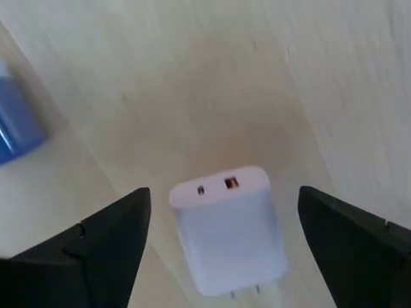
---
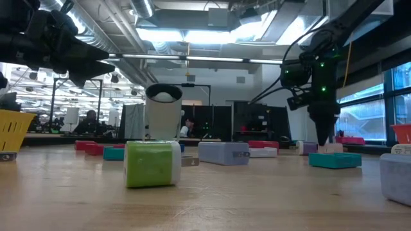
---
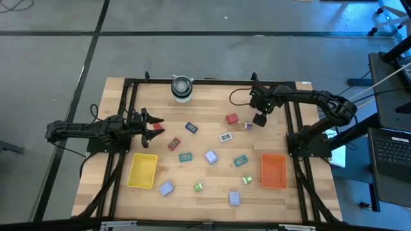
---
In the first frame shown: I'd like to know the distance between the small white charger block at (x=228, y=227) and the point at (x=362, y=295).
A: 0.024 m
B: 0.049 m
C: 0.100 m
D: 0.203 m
B
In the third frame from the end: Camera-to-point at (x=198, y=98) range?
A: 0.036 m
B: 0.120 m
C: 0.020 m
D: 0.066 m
B
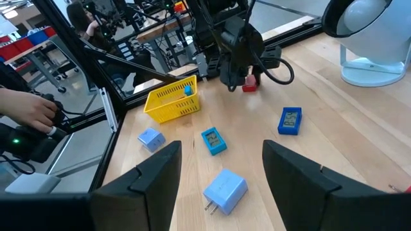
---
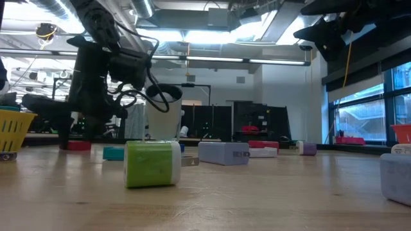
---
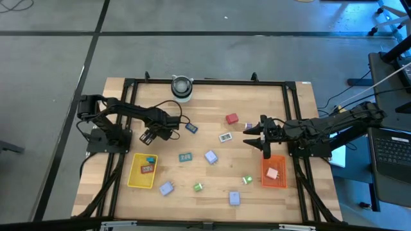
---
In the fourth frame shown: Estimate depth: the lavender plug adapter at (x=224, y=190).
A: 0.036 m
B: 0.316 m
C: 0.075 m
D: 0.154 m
B
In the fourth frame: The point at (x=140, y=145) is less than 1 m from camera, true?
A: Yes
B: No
A
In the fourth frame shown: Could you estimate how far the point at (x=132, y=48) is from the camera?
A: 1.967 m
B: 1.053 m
A
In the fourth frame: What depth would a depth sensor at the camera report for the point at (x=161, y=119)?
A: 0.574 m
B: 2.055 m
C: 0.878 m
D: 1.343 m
A
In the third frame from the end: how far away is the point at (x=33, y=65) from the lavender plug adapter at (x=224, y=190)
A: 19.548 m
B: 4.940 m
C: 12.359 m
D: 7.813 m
B
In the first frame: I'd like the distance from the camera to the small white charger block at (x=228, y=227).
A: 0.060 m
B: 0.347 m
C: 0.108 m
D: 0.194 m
C
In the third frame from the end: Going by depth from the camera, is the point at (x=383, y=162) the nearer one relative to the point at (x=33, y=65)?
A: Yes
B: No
A
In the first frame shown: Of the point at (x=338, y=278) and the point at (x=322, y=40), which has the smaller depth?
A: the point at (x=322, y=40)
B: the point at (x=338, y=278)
B
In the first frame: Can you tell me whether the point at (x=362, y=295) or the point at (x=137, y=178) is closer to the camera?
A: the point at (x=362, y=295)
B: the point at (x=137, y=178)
A
